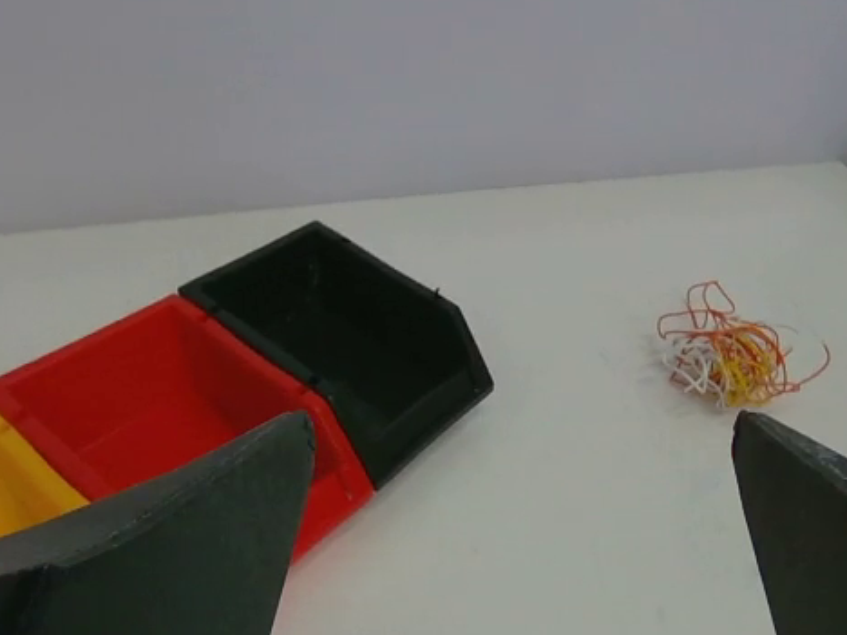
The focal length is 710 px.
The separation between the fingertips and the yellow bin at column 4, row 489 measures thirty-nine centimetres.
